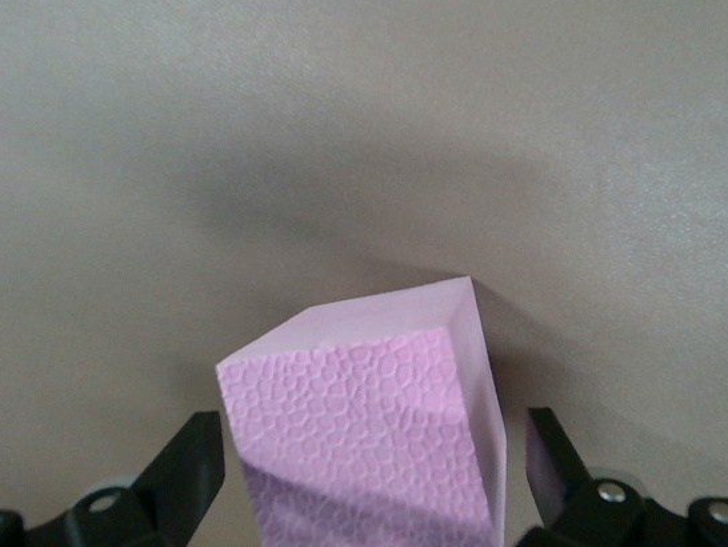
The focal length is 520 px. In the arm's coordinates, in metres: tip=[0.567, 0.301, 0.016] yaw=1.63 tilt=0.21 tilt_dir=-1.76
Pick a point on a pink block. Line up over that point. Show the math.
Pink block: at (367, 434)
Spot straight below the gripper: (375, 416)
Gap right in the picture ~ 0.010 m
Gap up in the picture ~ 0.015 m (as if seen from straight overhead; perspective puts the point's pixel below the landing spot)
Picture right, in the arm's axes = (cos(yaw), sin(yaw)) = (cos(1.63), sin(1.63)) = (-0.059, 0.998)
Picture up, in the arm's axes = (-sin(yaw), cos(yaw)) = (-0.998, -0.059)
Move = gap right * picture right + gap up * picture up = 0.010 * (-0.059, 0.998) + 0.015 * (-0.998, -0.059) = (-0.016, 0.009) m
Target = tip + move = (0.567, 0.301) + (-0.016, 0.009) = (0.551, 0.310) m
Distance to move = sqrt((-0.016)**2 + 0.009**2) = 0.018 m
Already lined up (within 0.02 m)? 0.018 < 0.02, so yes
